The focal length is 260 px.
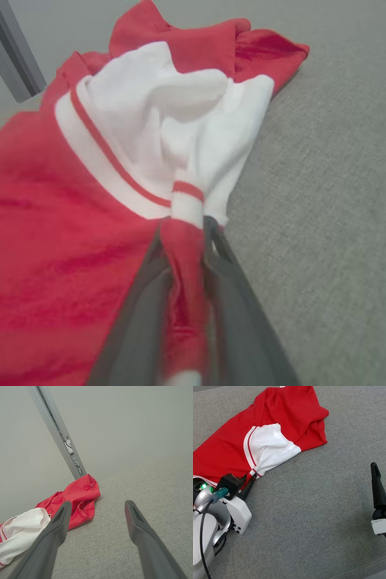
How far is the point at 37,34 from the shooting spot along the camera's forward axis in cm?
47.2

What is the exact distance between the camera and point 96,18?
1.757 feet

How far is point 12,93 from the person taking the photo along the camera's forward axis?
1.575ft

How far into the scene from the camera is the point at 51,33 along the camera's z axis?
0.489 m
